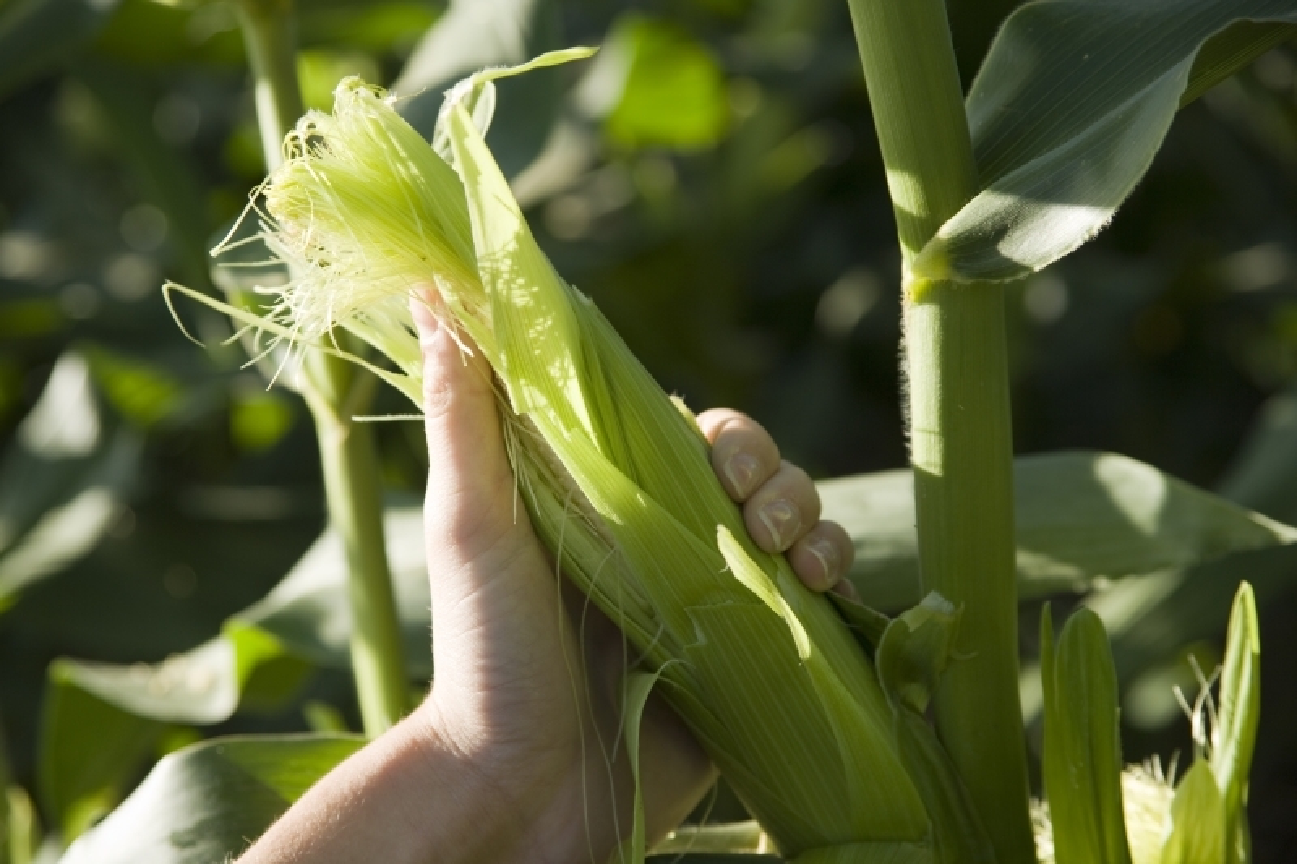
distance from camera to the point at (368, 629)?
62.6 cm
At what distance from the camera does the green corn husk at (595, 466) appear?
48.1 cm
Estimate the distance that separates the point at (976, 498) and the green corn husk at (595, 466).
9.6 cm
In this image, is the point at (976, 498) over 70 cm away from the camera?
no
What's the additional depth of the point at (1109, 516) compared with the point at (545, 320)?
10.6 cm
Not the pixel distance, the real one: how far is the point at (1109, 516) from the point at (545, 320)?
19.9 cm
